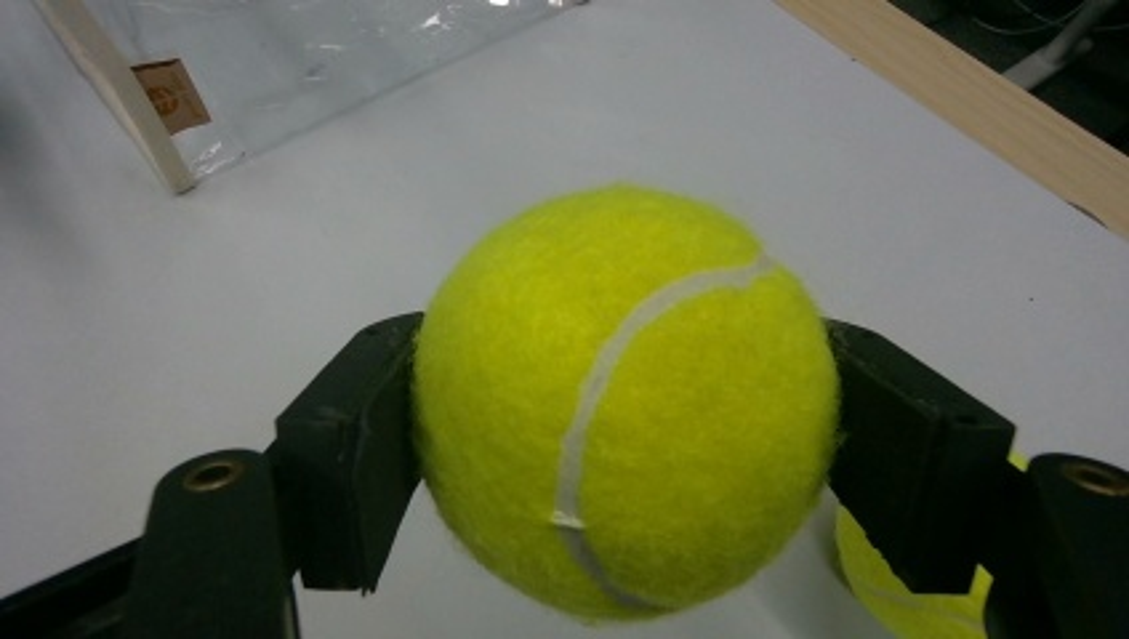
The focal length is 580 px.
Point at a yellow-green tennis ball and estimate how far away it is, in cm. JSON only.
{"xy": [624, 387], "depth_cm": 6.9}
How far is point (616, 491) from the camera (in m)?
0.070
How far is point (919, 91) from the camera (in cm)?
35.4
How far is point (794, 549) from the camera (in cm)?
20.7
